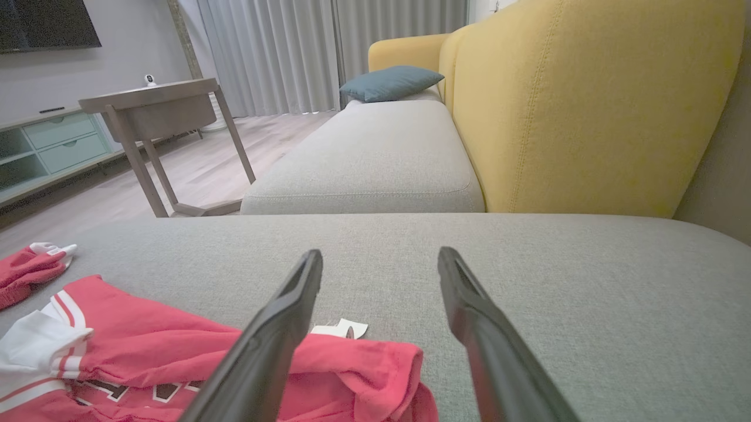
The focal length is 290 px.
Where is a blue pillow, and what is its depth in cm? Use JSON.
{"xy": [395, 82], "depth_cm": 156.9}
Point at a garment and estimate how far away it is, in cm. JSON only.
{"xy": [110, 356], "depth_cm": 22.7}
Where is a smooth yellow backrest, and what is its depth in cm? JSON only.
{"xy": [593, 81], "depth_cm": 39.8}
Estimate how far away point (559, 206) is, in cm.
50.2
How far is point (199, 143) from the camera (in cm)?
279.6
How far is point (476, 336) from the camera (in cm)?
7.5
